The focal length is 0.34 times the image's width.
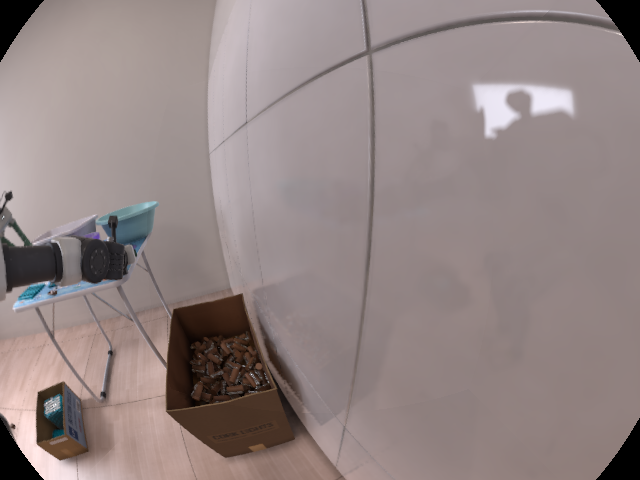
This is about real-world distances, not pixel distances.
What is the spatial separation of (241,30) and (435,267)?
557 millimetres

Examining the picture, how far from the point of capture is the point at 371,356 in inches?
6.66

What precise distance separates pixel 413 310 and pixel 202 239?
54.26 inches

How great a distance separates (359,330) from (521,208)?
15.6cm

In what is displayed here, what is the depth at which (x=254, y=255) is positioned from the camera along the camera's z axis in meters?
0.469

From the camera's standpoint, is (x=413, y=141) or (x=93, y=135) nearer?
(x=413, y=141)

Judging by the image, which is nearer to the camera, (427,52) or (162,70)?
(427,52)

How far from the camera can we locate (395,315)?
13.6 cm

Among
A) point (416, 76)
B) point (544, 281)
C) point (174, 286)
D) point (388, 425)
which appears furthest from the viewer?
point (174, 286)

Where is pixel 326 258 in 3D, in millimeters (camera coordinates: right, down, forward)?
(6, 17, 200)

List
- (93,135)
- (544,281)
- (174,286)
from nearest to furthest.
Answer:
(544,281) < (93,135) < (174,286)

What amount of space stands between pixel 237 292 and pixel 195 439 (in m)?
0.756

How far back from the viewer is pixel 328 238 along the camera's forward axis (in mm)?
189

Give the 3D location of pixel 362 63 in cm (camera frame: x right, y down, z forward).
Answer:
(2.7, -11.2, 10.7)

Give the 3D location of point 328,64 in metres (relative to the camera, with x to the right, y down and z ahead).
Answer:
(0.007, -0.135, 0.132)

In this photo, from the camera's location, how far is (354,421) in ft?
0.751

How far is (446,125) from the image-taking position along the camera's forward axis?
8.0cm

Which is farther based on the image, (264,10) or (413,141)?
(264,10)

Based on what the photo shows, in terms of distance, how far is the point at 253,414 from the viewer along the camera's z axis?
1.293 feet

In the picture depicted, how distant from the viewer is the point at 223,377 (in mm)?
537

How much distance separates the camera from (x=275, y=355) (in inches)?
22.91

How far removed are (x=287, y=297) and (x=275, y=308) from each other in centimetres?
10.6

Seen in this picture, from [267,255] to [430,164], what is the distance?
320 mm
